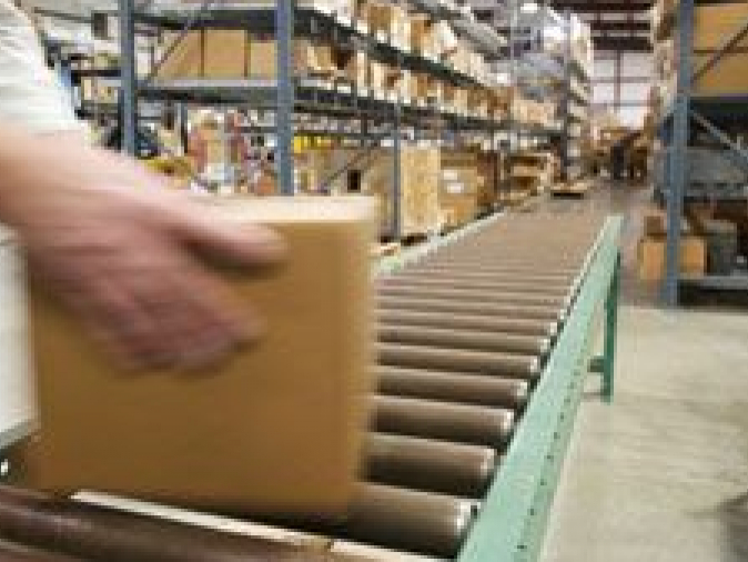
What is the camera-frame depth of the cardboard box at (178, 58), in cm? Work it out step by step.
Edges: (203, 31), (163, 79)
Actual span parallel to the image plane: about 38.4 cm
Span in pixels = sqrt((203 - 163)^2 + (79 - 31)^2) = 62 px
Focal length: about 970 px
Depth = focal length * actual span / span in pixels = 970 * 38.4 / 62 = 600.8 cm
